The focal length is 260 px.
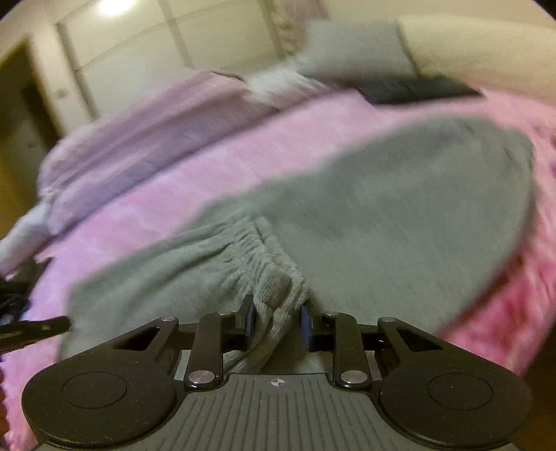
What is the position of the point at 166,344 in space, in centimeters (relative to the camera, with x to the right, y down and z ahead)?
(-3.6, 3.3, 7.2)

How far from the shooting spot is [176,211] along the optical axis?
40.0 cm

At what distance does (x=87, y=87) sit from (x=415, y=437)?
257.8 centimetres

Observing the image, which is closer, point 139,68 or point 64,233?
point 64,233

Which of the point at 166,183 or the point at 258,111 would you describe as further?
the point at 258,111

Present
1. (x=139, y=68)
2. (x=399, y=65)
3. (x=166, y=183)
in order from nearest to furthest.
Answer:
(x=166, y=183) < (x=399, y=65) < (x=139, y=68)

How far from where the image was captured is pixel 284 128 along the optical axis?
0.57 metres

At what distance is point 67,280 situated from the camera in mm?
365

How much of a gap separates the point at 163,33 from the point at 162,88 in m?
1.82

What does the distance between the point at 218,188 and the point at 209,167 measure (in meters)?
0.13

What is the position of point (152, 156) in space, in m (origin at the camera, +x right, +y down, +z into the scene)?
(-0.370, -0.244, 0.656)

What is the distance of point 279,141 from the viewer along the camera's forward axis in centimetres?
50.5

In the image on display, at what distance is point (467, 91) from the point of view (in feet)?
1.56

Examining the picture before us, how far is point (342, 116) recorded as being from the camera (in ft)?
1.76

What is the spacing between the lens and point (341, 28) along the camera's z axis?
744 mm

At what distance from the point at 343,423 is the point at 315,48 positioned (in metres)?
1.04

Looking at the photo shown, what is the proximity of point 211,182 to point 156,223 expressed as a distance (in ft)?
0.41

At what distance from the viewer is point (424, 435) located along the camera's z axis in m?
0.04

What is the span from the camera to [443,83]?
19.74 inches

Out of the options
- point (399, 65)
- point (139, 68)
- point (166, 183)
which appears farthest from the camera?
point (139, 68)

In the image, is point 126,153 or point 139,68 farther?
point 139,68

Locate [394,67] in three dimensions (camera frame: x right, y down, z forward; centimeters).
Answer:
(41.7, -62.8, 71.0)

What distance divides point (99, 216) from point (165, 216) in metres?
0.34
